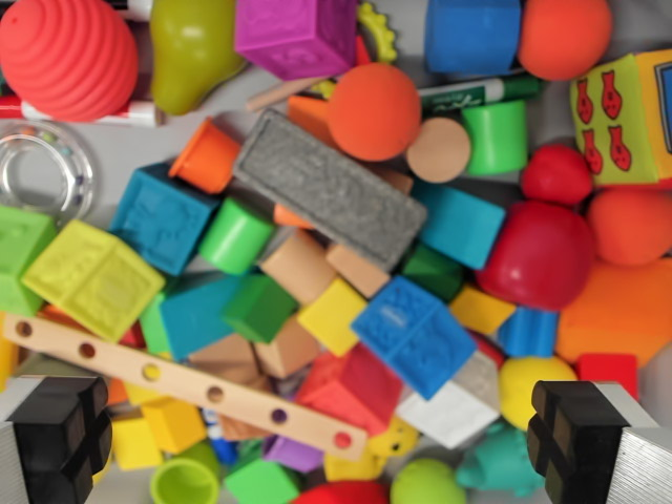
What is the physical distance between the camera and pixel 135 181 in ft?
1.15

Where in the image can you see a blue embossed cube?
(413, 334)

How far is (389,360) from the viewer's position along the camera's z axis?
0.34 metres

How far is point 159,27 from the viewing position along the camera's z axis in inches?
12.84

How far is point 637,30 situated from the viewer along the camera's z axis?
37.3 centimetres

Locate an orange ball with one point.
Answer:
(373,110)

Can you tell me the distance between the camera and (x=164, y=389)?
39.2 centimetres

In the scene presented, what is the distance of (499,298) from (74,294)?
28.8 cm

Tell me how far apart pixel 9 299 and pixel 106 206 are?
0.304 ft

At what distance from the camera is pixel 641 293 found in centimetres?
38.7

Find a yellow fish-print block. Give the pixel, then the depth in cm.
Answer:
(623, 116), 32.4 cm

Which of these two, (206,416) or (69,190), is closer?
(69,190)

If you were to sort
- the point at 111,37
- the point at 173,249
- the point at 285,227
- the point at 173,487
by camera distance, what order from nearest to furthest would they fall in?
the point at 111,37 < the point at 173,249 < the point at 285,227 < the point at 173,487

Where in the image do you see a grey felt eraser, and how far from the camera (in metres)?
(329, 189), 0.347 metres

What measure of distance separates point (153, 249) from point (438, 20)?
0.24 metres

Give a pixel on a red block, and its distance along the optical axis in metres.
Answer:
[352, 387], 0.378 metres

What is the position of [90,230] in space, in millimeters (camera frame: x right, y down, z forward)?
(-171, -16, 361)

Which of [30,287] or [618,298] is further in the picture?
[618,298]

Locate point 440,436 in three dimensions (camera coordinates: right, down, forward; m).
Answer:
(0.073, 0.139, 0.407)

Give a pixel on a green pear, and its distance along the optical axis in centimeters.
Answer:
[189,47], 32.8 centimeters

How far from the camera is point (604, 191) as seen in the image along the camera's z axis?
378 mm

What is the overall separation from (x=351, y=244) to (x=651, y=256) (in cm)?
21.0

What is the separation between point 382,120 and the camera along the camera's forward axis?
32.2 centimetres
